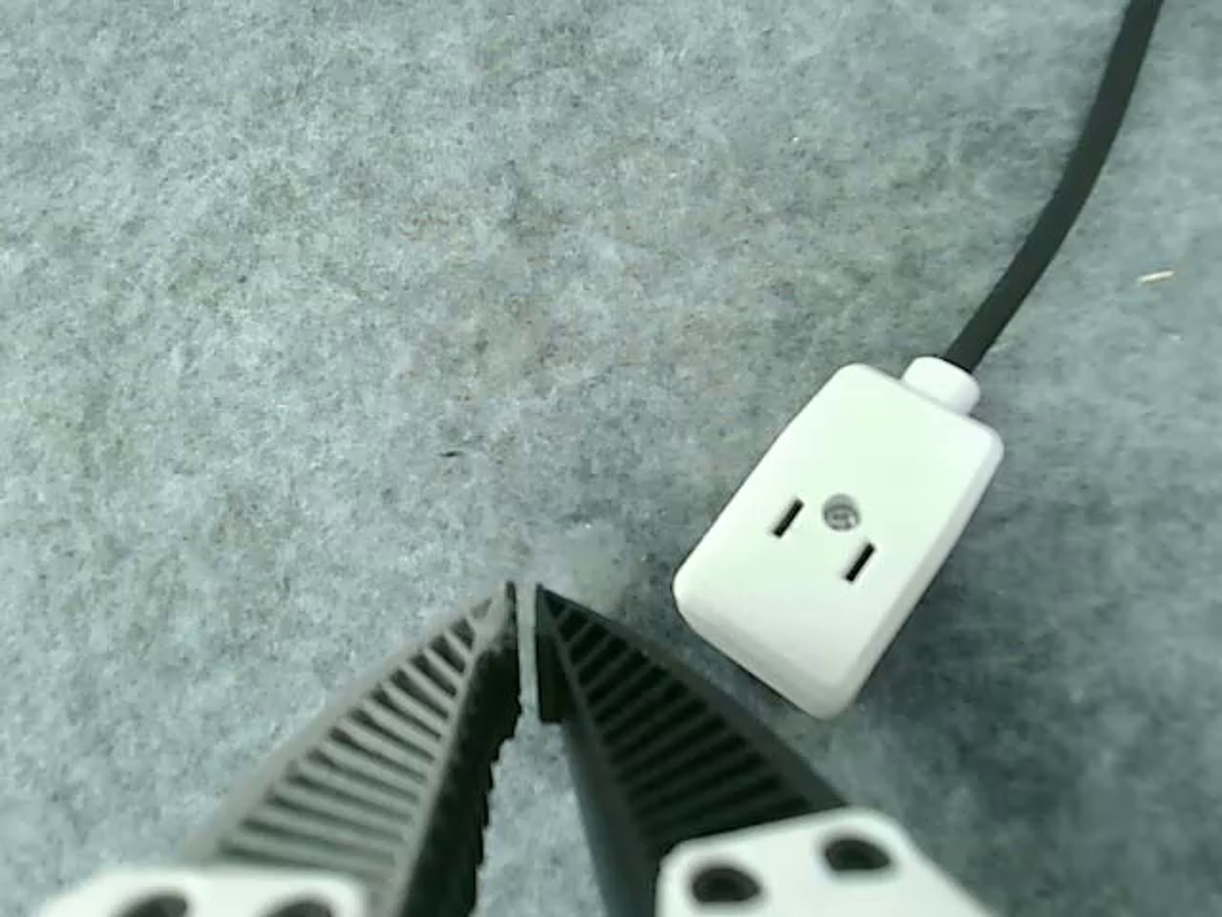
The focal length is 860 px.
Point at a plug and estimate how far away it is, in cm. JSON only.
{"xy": [804, 581], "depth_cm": 12.4}
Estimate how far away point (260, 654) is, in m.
0.166
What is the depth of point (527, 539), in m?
0.159
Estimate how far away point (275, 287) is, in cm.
18.6
